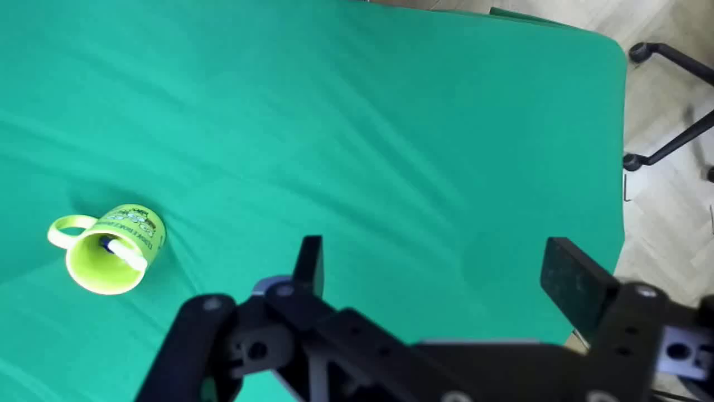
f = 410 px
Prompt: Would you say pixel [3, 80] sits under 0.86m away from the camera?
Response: Yep.

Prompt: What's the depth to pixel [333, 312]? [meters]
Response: 0.099m or so.

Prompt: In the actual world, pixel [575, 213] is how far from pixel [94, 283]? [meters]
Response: The distance is about 0.718m.

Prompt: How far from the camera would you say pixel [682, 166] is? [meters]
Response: 1.620m, roughly.

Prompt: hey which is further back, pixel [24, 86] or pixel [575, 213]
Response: It's pixel [575, 213].

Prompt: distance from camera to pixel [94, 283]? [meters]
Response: That's 0.509m.

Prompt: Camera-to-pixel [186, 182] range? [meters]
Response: It's 0.570m away.

